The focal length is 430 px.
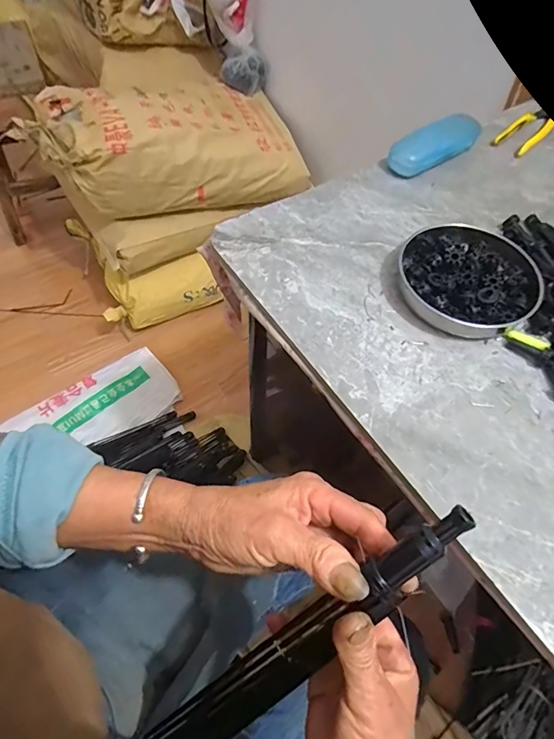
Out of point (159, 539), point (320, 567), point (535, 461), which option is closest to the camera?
point (320, 567)

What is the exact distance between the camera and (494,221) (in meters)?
0.537

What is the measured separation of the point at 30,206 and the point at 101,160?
99.1 cm

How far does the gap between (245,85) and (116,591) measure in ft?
4.507

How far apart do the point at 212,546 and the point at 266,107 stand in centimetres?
141.1

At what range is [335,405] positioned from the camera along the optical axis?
400 mm

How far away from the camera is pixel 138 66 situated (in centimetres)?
137.1

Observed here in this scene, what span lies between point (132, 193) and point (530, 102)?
86.4 centimetres

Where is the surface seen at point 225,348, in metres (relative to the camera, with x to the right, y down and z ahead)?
(-0.162, -0.066, 1.362)

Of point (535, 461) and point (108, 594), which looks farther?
point (108, 594)

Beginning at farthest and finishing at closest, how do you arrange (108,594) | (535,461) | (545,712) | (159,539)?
(545,712), (108,594), (535,461), (159,539)

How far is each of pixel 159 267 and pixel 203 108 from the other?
1.450ft

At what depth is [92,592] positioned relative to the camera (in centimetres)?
42.5

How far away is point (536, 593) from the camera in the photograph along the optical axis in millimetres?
311

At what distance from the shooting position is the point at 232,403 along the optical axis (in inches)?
50.31

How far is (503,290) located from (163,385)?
1008mm

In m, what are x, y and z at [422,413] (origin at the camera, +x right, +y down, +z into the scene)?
(0.128, 0.039, 0.384)

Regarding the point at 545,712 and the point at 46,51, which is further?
the point at 46,51

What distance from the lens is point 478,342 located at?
42.9cm

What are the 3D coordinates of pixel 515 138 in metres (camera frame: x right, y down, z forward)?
(0.347, -0.337, 0.633)

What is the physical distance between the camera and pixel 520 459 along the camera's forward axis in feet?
1.195

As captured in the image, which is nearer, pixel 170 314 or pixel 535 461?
pixel 535 461

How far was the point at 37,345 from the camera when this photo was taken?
4.523ft
